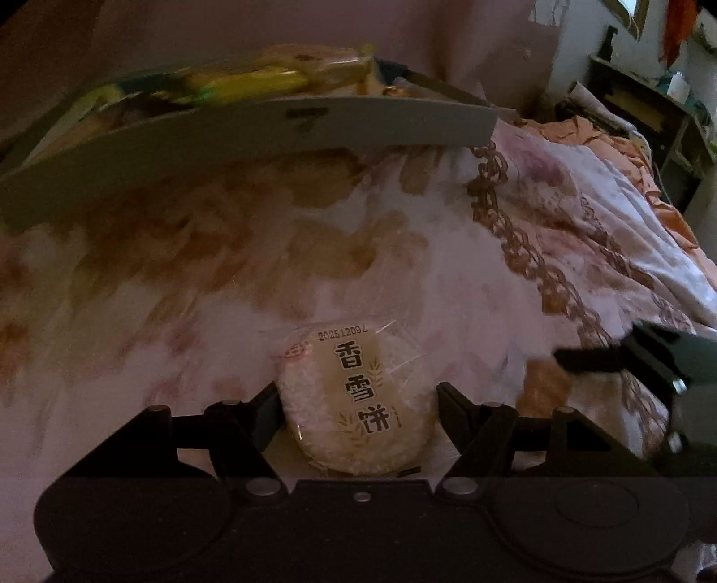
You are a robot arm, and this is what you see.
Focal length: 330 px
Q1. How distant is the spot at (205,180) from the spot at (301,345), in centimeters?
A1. Roughly 12.4 cm.

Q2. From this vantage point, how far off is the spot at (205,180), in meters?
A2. Its depth is about 0.183 m.

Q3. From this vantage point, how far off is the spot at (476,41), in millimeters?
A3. The camera is 452 mm from the spot at (476,41).

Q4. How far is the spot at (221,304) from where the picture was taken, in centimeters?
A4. Approximately 17.8 cm.

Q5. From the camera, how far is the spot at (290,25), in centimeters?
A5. 32.4 cm.

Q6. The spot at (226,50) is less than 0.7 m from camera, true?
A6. Yes

